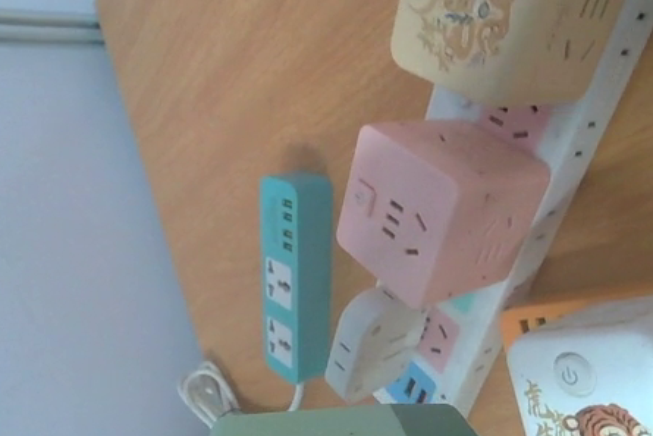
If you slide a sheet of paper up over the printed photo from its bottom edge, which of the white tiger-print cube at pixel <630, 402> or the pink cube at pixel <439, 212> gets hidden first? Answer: The white tiger-print cube
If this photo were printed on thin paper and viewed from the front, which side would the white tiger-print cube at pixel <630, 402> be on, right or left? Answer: Right
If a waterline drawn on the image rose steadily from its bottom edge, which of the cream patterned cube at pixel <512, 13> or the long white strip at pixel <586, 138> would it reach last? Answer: The cream patterned cube
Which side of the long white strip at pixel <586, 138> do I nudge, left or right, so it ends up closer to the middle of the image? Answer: Right
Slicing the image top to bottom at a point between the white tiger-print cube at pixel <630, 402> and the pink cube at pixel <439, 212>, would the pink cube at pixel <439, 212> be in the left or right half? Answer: Left
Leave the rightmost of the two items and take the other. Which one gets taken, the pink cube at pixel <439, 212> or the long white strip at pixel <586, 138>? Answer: The pink cube
